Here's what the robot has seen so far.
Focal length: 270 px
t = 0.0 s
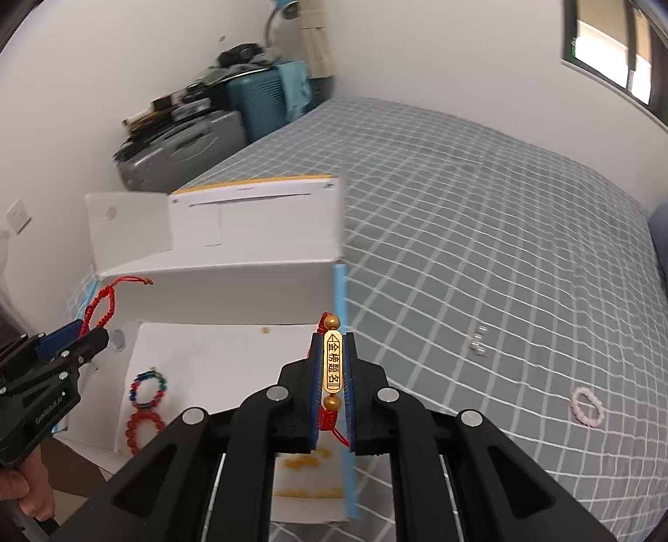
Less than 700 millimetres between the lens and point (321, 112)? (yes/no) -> No.
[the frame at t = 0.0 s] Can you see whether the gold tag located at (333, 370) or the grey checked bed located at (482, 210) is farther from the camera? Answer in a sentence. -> As for the gold tag located at (333, 370) and the grey checked bed located at (482, 210), the farther away is the grey checked bed.
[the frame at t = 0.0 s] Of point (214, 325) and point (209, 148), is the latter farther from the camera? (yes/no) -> Yes.
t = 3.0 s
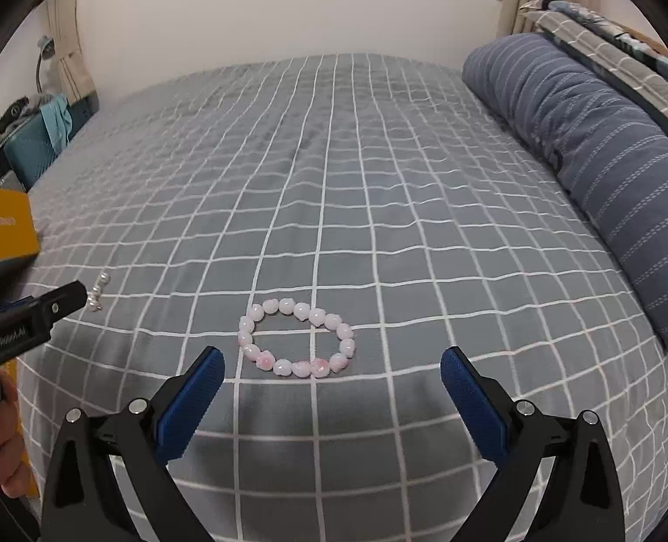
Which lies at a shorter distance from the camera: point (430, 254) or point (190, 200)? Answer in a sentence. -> Between point (430, 254) and point (190, 200), the one that comes first in depth is point (430, 254).
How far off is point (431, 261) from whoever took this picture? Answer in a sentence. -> The distance between the lens and point (431, 261) is 226 millimetres.
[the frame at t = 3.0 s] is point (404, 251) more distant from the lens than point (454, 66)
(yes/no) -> No.
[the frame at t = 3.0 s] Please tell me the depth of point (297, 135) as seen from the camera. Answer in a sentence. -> The camera depth at point (297, 135) is 407 millimetres.
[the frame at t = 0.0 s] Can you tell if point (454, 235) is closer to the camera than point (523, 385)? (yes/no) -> No.
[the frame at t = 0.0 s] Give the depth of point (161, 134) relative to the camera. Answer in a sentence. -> The depth of point (161, 134) is 676 millimetres.
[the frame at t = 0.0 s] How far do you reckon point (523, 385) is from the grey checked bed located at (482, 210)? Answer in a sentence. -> The distance of point (523, 385) from the grey checked bed located at (482, 210) is about 411 millimetres.
